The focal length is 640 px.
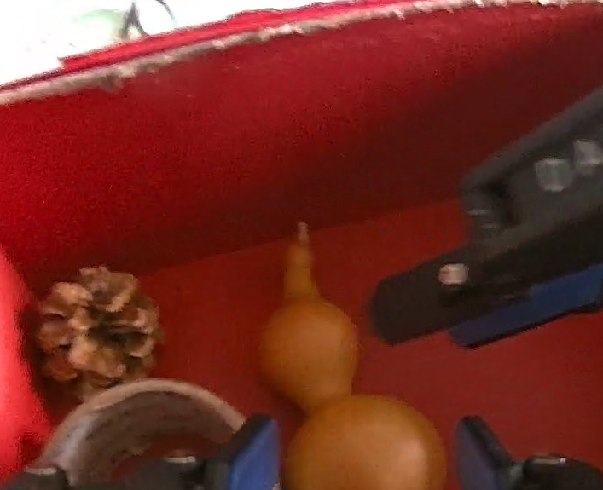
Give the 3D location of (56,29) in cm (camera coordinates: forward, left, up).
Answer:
(38.6, 16.6, 14.3)

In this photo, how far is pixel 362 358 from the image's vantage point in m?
0.273

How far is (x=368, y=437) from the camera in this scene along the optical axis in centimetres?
19.9

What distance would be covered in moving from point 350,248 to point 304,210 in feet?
0.105

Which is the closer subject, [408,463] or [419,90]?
[408,463]

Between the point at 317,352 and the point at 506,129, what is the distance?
0.440 ft

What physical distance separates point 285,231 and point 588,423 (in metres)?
0.166

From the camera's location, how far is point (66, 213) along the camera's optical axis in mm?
233

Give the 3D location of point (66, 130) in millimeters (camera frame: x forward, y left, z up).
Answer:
(198, 79, 38)

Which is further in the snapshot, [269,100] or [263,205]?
[263,205]

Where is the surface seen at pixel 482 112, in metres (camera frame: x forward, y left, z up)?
(0.262, -0.077, 0.058)

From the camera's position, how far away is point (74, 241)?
0.250 metres

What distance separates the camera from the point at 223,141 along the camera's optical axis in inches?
9.03

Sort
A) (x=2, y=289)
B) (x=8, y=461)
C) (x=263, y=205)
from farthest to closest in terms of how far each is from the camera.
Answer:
(x=263, y=205) → (x=2, y=289) → (x=8, y=461)

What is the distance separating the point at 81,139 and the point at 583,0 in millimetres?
193

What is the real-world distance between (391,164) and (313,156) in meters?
0.040

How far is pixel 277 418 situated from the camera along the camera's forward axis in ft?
0.844

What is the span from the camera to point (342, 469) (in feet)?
0.639

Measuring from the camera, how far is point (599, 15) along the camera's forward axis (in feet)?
0.741

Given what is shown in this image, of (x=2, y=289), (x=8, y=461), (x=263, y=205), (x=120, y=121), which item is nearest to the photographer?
(x=8, y=461)

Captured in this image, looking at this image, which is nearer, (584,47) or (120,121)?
(120,121)

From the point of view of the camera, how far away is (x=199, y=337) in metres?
0.274
